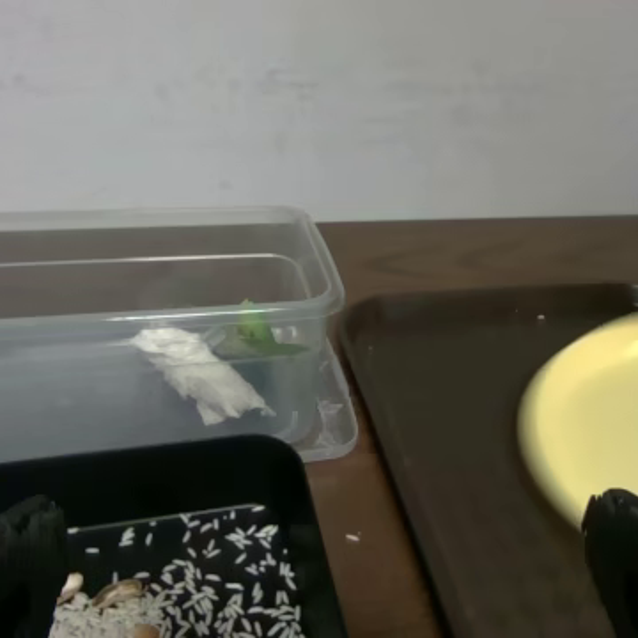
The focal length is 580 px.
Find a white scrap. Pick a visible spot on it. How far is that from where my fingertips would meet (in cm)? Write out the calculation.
Where the fingertips would meet: pixel (317, 523), depth ~ 9.5 cm
White scrap: pixel (202, 378), depth ~ 29.3 cm
Forward = object depth - fingertip depth = 29.3 - 9.5 = 19.8 cm
Right of the fingertips ~ -6.0 cm
Down from the fingertips ~ -0.4 cm
Total distance = sqrt(forward**2 + right**2 + down**2) = sqrt(19.8**2 + (-6.0)**2 + (-0.4)**2) = 20.7 cm
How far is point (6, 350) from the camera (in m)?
0.258
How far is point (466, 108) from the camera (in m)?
0.585
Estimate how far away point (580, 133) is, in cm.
62.0
